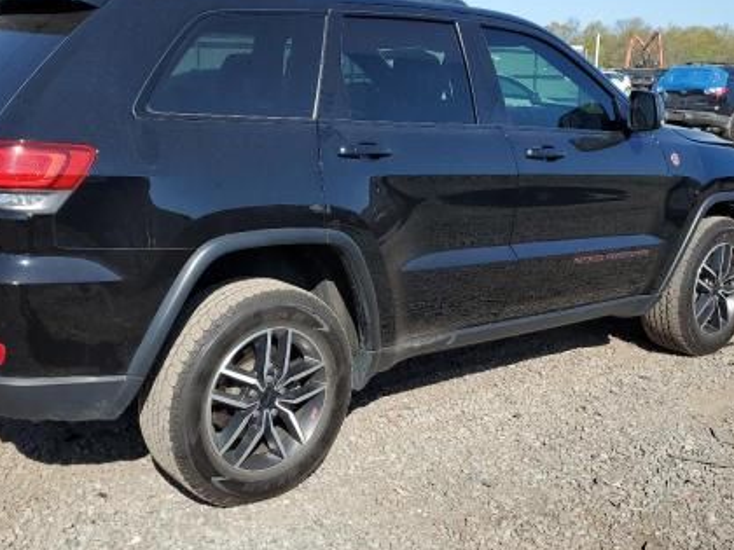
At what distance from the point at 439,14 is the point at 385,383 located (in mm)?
1827

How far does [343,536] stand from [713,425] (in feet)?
6.76

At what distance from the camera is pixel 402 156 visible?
3.47m

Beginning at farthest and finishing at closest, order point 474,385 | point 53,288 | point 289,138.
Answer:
point 474,385 > point 289,138 > point 53,288

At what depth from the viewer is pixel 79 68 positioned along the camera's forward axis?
9.16 feet

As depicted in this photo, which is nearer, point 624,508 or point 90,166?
point 90,166

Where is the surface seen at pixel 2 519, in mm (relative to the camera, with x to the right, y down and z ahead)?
(-1273, 856, 3022)

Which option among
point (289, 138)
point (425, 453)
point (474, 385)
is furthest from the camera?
point (474, 385)

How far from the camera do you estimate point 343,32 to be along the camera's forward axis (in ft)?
11.4

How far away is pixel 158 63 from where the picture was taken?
115 inches

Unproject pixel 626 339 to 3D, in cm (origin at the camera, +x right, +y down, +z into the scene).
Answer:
(157, 39, 550)

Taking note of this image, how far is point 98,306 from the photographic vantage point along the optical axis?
108 inches

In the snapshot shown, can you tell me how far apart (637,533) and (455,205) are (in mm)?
1406

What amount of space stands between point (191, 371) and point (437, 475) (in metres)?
1.17

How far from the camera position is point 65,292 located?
2671 millimetres

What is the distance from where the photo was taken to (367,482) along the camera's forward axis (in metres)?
3.47

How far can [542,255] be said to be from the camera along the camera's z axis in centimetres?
412

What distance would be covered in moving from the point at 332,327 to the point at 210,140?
0.85m

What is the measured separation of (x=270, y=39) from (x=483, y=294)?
1445 millimetres

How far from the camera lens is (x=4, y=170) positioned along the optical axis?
259 centimetres

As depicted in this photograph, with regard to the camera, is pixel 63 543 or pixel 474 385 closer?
pixel 63 543

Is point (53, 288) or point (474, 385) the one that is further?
point (474, 385)

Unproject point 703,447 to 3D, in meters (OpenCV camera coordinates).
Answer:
(1.46, 0.75, 4.00)
